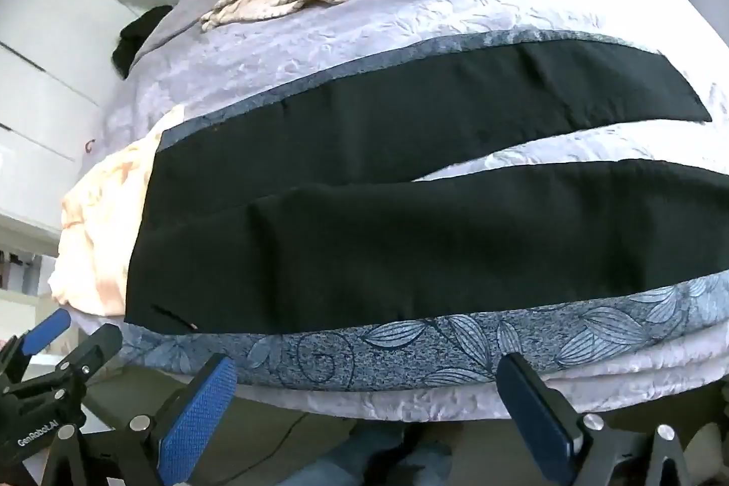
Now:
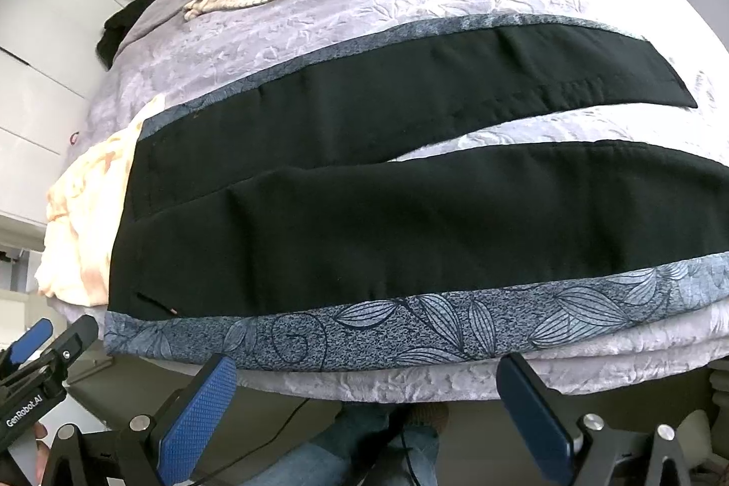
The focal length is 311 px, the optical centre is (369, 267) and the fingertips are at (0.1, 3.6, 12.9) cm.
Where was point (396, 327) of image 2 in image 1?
[425, 347]
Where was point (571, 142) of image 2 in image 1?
[595, 162]
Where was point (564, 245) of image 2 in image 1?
[587, 265]
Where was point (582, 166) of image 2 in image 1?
[605, 186]
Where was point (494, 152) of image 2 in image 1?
[521, 172]
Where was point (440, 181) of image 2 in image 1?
[466, 201]
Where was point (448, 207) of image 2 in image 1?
[473, 229]
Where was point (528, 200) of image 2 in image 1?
[552, 220]
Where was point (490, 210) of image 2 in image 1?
[516, 231]
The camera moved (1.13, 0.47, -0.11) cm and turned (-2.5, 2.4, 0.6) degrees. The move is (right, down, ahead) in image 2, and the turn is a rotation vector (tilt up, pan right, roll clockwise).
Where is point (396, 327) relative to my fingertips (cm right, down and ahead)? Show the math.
Match in image 1: (425, 347)
Lens distortion: small
Corrected for the turn = (425, 347) rotated by (2.5, -2.4, -0.6) degrees = (412, 332)
Disparity in x = 412 - 396 = 16 px
Pixels from centre = 412 - 369 = 43 px
Depth = (focal length * move right - pixels from centre * move ahead) / disparity = (311 * 1.13 - 43 * (-0.11)) / 16 = (351.43 - (-4.73)) / 16 = 356.16 / 16 = 22.3 cm
Right of the camera = (x - centre x) * depth / focal length = (396 - 369) * 22.3 / 311 = 1.9 cm
Down from the camera = (y - centre y) * depth / focal length = (327 - 267) * 22.3 / 311 = 4.3 cm
Offset = (right, down, depth) - fingertips = (1.9, 4.3, 22.3) - (0.1, 3.6, 12.9) = (1.8, 0.7, 9.4) cm
Would closing now pinch that exact spot? no
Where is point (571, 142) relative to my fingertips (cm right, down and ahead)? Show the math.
Match in image 1: (595, 162)
Lens distortion: too large to triangulate
Estimated depth ~ 20.9 cm
Right of the camera ~ 17.3 cm
Down from the camera ~ -10.7 cm
Offset = (right, down, depth) - fingertips = (17.3, -10.7, 20.9) - (0.1, 3.6, 12.9) = (17.2, -14.3, 8.0) cm
Would closing now pinch that exact spot? no
